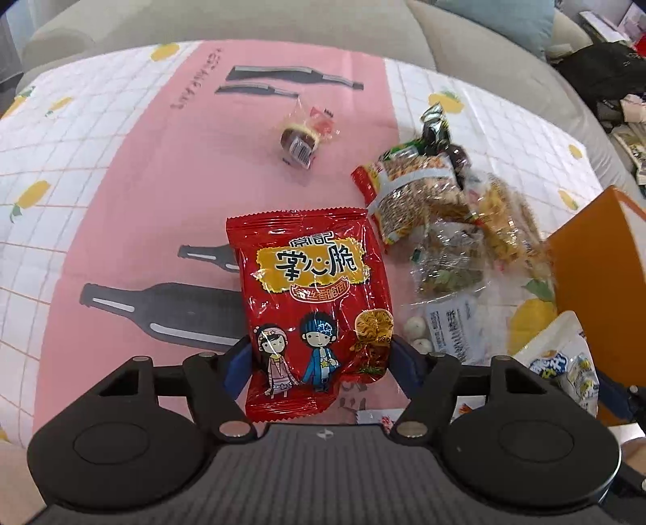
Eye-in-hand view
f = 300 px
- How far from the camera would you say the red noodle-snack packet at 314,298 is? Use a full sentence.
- Looking through the camera, the red noodle-snack packet at 314,298 is about 13.4cm away.
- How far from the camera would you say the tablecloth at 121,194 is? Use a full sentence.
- Looking through the camera, the tablecloth at 121,194 is about 21.7cm away.
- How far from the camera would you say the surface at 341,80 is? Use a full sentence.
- Looking through the camera, the surface at 341,80 is about 32.9cm away.
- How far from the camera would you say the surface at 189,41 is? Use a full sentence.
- Looking through the camera, the surface at 189,41 is about 34.6cm away.
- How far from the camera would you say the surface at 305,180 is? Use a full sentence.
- Looking through the camera, the surface at 305,180 is about 24.8cm away.
